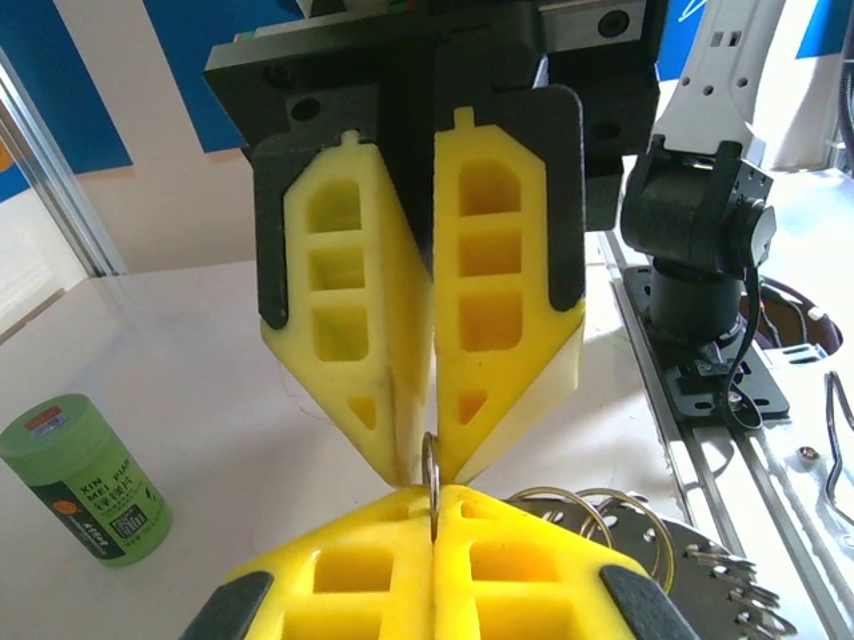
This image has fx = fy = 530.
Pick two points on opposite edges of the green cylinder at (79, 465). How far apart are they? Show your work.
True span ≈ 11.5 cm
Endpoints: (28, 411), (156, 546)
Span in pixels = √((156 − 28)² + (546 − 411)²) = 186 px
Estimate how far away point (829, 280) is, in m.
0.446
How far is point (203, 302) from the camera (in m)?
0.622
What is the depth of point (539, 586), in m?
0.062
